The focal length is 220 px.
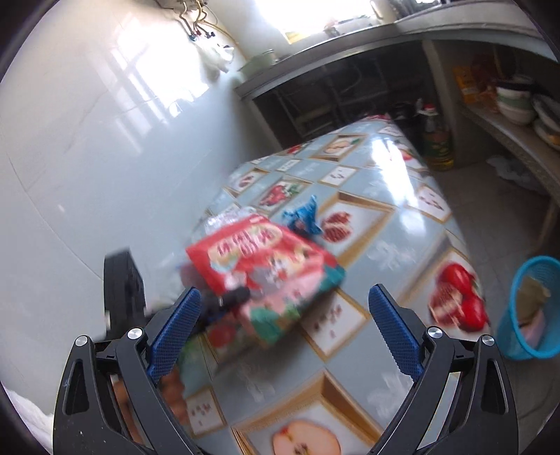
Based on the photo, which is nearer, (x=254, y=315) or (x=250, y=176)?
(x=254, y=315)

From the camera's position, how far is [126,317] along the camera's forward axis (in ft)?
0.42

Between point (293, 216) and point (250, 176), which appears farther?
point (250, 176)

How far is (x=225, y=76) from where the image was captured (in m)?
0.92

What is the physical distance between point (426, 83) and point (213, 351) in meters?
1.64

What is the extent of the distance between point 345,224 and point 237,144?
774 millimetres

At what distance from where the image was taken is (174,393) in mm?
134

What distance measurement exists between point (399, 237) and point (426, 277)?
2.60 inches

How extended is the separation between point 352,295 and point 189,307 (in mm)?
177

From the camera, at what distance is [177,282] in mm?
324

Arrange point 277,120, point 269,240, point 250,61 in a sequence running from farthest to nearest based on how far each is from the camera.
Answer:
point 277,120 > point 250,61 > point 269,240

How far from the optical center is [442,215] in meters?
0.22

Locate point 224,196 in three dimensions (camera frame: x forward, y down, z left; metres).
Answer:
(0.623, -0.100, 0.185)

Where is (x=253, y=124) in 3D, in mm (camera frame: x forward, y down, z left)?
(1074, -579, 179)

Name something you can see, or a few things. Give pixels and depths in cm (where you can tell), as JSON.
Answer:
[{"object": "snack bag", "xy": [266, 273], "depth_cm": 24.1}, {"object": "blue wrapper", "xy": [303, 219], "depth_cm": 29.6}, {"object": "blue basket", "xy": [532, 312]}]

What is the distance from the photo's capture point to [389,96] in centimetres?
105.1

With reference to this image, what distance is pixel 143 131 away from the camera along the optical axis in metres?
0.48

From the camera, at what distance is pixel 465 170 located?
0.76m
